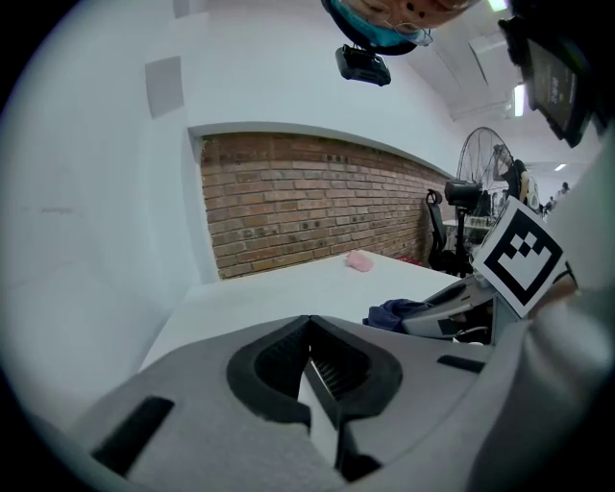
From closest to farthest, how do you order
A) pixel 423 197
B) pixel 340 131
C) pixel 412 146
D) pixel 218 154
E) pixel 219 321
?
pixel 219 321, pixel 218 154, pixel 340 131, pixel 412 146, pixel 423 197

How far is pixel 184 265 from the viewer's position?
43.7 cm

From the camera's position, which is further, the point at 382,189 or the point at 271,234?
the point at 382,189

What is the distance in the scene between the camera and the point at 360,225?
1000 millimetres

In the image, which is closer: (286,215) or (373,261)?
(373,261)

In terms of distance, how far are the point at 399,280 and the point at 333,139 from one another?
3.006ft

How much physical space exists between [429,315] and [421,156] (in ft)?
5.241

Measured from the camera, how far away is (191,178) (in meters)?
0.487

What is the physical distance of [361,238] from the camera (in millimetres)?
1021

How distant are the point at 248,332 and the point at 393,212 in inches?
53.31

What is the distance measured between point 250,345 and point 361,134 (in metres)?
1.056

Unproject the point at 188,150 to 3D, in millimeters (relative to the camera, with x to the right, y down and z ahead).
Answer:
(-510, -410, 439)

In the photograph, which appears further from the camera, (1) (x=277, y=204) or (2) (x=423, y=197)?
(2) (x=423, y=197)

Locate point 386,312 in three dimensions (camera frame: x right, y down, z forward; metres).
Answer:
(0.112, 0.095, 0.184)

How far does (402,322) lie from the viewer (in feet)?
0.512

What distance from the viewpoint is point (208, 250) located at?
23.88 inches

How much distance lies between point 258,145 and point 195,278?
70.4cm

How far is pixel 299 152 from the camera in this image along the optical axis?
749mm

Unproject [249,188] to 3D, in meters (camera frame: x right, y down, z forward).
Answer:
(-0.304, -0.296, 0.678)

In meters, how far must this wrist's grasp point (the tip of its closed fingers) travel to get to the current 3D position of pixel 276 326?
0.038

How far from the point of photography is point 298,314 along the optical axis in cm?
29.8

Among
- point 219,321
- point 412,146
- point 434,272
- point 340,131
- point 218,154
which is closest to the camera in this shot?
point 219,321

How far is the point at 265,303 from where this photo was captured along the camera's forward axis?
0.352m

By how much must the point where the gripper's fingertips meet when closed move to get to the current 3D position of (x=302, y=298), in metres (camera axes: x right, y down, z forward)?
(-0.026, 0.081, 0.254)

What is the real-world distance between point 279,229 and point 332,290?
49.7cm

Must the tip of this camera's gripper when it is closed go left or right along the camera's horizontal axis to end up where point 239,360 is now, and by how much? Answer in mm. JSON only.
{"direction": "left", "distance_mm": 38}

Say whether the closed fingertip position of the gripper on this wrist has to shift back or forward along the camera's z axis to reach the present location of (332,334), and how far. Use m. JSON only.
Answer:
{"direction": "back", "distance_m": 0.033}
